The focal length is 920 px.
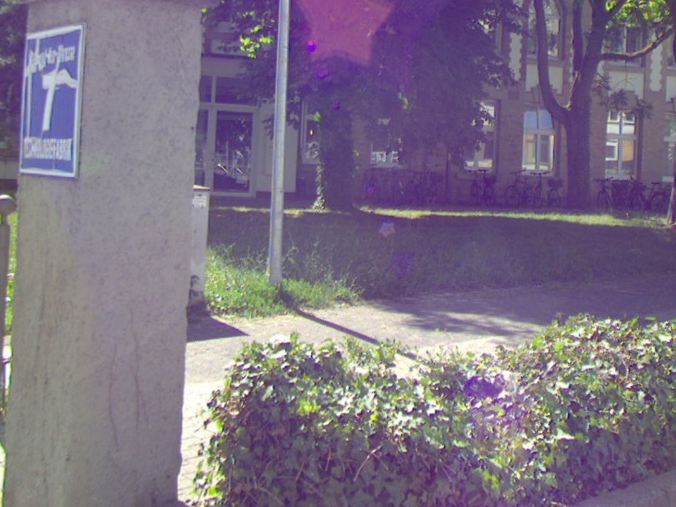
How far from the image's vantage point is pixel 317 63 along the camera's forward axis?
13.9 metres

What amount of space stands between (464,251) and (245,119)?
690 inches

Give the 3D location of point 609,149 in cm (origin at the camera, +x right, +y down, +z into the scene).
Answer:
(900, -333, 3008)

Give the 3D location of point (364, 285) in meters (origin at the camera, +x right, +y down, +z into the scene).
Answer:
(0.25, 0.29, 8.81)

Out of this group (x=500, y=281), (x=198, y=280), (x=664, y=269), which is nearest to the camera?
(x=198, y=280)

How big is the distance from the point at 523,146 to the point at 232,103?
9635mm

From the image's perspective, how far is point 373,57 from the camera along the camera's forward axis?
13395mm

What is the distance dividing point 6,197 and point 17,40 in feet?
10.8

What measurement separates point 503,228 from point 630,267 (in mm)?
4084

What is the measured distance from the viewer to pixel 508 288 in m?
9.45

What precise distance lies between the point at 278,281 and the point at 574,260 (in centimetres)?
455

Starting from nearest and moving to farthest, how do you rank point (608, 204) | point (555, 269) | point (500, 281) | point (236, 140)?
point (500, 281) → point (555, 269) → point (608, 204) → point (236, 140)

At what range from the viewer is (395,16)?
1348cm

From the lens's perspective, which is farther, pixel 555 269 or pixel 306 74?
pixel 306 74

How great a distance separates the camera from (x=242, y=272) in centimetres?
838

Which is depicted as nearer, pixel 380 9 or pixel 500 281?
pixel 500 281

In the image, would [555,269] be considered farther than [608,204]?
No

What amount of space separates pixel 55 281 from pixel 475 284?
4.15 m

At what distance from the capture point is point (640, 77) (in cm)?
2940

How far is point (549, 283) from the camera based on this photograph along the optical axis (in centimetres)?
981

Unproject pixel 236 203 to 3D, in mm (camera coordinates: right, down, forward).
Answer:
(-2324, -1130, 21243)

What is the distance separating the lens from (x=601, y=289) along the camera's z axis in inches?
371

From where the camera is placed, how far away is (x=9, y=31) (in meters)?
18.5
